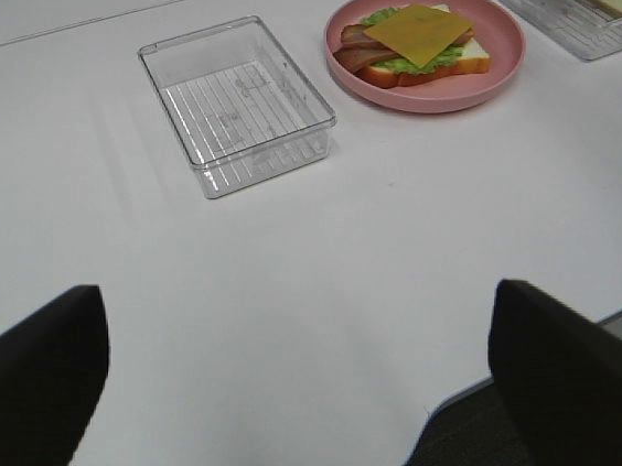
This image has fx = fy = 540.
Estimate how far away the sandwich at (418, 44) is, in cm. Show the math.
Physical span ≈ 14.7 cm
Opposite edges: (334, 55), (473, 37)
Apparent span = √((473 − 334)² + (55 − 37)²) = 140 px
Distance from the camera = focal length × physical span ÷ apparent span = 540 × 14.7 ÷ 140 = 56.7 cm
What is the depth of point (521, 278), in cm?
41.3
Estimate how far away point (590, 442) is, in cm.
8.6
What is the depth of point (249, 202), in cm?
47.6
